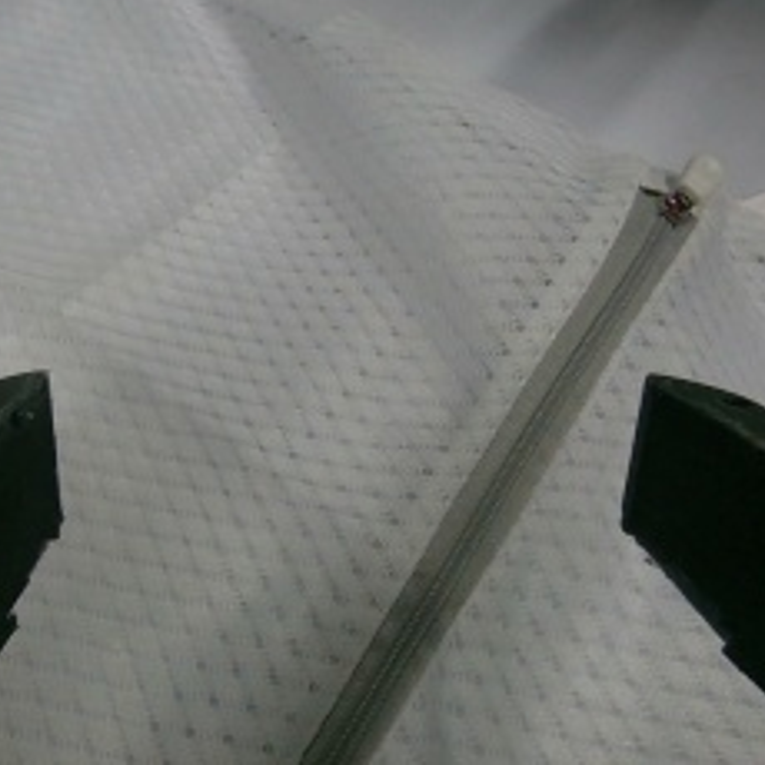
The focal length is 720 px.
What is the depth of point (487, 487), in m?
0.169
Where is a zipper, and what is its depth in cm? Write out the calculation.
Location: (503, 480)
Edge pixels: (487, 450), (538, 481)
Size in the image = sqrt((538 - 487)^2 + (481 - 450)^2) = 60 px
Actual size ≈ 1.4 cm
Depth = focal length * actual size / size in the image = 720 * 1.4 / 60 = 16.8 cm
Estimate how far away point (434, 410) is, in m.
0.177
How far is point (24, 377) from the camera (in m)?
0.094
